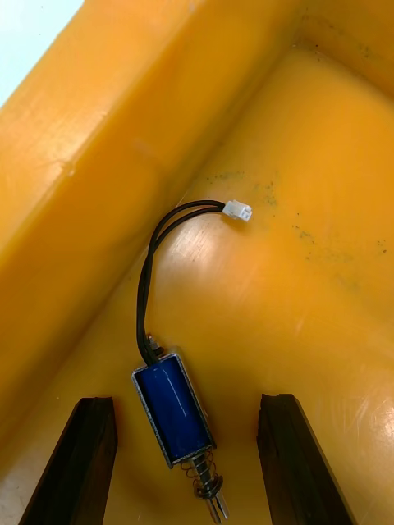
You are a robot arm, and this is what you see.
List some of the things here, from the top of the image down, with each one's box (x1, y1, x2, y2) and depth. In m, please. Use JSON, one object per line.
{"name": "yellow plastic bin", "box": [0, 0, 394, 525], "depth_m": 0.121}
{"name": "blue solenoid", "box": [132, 200, 252, 523], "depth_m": 0.094}

